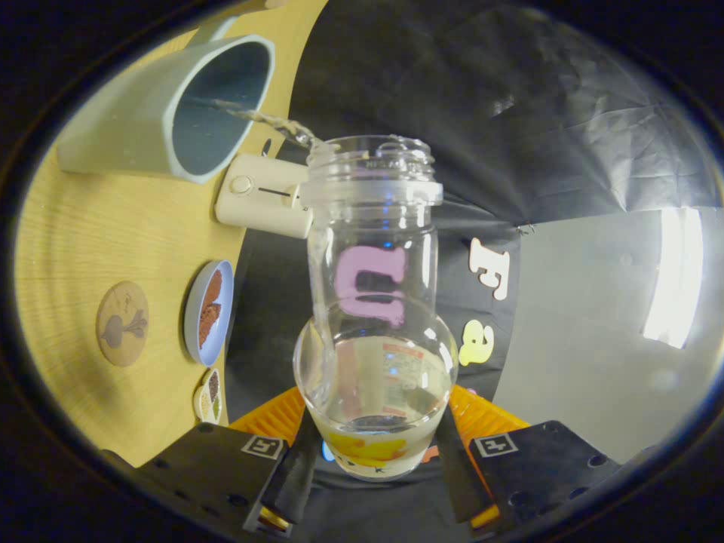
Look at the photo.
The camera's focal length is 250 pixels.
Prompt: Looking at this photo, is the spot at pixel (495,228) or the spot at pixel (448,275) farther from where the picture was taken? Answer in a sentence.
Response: When the spot at pixel (495,228) and the spot at pixel (448,275) are compared by camera distance, the farther is the spot at pixel (495,228).

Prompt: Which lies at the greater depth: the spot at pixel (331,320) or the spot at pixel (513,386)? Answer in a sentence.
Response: Of the spot at pixel (331,320) and the spot at pixel (513,386), the one farther from the camera is the spot at pixel (513,386).

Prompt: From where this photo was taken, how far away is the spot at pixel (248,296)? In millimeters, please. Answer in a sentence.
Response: Relative to the camera, the spot at pixel (248,296) sits at a depth of 770mm.

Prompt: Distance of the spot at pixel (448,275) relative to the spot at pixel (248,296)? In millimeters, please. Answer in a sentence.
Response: The distance separating the spot at pixel (248,296) and the spot at pixel (448,275) is roughly 868mm.

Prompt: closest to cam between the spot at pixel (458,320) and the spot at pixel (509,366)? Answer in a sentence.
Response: The nearer to the camera, of the spot at pixel (458,320) and the spot at pixel (509,366), is the spot at pixel (458,320).

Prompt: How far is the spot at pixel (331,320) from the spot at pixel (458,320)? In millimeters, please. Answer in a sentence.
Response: The distance separating the spot at pixel (331,320) and the spot at pixel (458,320) is roughly 1146mm.

